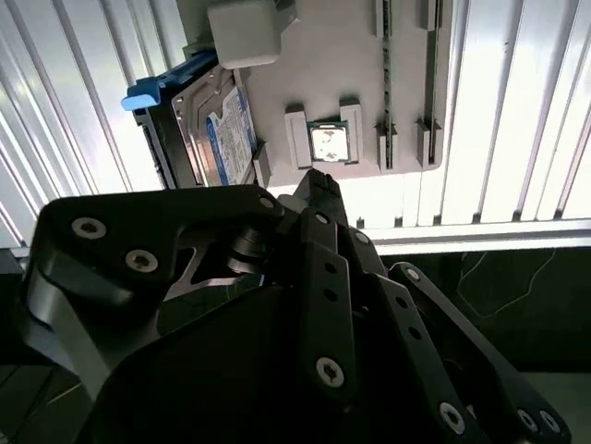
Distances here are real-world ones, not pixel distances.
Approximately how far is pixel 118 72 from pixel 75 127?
0.075 m

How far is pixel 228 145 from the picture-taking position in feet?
0.821

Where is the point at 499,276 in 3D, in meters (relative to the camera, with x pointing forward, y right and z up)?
(1.407, 0.794, -0.216)

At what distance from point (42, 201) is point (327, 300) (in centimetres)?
42.3

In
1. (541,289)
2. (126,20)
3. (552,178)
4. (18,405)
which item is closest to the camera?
(126,20)

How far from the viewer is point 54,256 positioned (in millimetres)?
68

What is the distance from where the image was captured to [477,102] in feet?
1.027

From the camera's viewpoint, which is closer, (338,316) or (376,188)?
(338,316)

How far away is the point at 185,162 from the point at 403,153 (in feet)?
0.705

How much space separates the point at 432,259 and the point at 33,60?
4.320 ft

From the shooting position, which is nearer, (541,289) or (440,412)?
(440,412)

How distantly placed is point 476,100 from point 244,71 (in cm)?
19.8

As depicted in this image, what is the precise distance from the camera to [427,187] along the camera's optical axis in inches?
14.22

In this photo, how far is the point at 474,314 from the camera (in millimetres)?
1514

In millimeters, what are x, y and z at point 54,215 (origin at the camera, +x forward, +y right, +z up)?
(72, -48, 1)

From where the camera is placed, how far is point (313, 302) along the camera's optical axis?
0.262 ft

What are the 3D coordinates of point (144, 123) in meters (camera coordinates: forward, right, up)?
(0.180, -0.074, 0.048)

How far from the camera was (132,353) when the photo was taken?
0.061m

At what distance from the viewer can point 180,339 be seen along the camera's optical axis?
6.6 cm

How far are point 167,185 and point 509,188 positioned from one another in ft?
1.050

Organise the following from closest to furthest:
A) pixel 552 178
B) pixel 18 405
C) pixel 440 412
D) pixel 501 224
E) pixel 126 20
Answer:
pixel 440 412 < pixel 126 20 < pixel 552 178 < pixel 501 224 < pixel 18 405

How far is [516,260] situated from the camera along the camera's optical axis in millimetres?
1364
